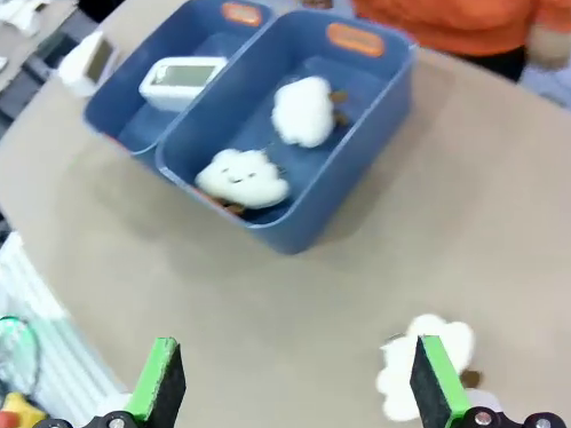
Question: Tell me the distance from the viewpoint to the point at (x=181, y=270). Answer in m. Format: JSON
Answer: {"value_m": 0.500}

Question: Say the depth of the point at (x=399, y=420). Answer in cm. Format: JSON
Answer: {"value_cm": 32.7}

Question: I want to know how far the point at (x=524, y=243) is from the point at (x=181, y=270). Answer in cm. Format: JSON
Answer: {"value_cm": 40.0}

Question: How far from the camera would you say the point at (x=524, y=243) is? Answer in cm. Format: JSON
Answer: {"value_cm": 38.7}

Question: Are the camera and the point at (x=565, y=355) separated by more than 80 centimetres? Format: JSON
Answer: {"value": false}

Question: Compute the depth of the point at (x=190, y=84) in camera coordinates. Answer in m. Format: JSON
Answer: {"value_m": 0.557}

